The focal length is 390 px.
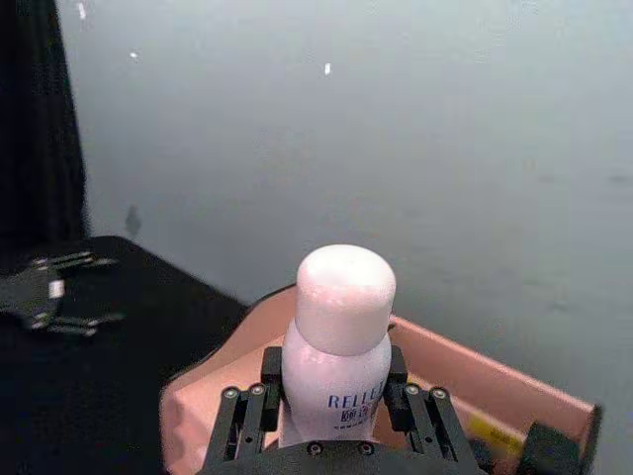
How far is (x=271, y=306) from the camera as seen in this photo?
0.39m

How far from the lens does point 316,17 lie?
0.45m

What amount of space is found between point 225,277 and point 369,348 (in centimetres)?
56.8

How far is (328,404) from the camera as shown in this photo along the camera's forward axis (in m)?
0.13

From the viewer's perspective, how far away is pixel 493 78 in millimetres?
348

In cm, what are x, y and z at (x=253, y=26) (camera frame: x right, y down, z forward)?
(-8.0, -27.9, 51.0)

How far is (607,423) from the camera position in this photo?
1.153 feet

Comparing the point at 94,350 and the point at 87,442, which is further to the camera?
the point at 94,350

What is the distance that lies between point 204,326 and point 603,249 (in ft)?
1.60

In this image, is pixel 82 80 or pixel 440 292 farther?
pixel 82 80

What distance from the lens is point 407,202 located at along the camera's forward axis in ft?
1.40

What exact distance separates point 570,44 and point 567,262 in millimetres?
182

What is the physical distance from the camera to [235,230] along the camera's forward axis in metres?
0.62

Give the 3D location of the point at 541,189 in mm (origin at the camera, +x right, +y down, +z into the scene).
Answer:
(202, -43, 344)

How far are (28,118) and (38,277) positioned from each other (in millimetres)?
636

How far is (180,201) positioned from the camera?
700mm

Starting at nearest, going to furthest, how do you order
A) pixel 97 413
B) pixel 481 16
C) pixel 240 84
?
pixel 481 16 → pixel 97 413 → pixel 240 84

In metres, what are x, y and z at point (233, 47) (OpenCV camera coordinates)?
(-0.112, -0.265, 0.540)

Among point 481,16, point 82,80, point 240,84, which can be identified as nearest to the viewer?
point 481,16

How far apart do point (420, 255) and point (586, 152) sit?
18.0cm

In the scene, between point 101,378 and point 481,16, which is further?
point 101,378

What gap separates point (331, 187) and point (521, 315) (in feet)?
0.83

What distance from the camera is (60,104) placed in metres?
0.85
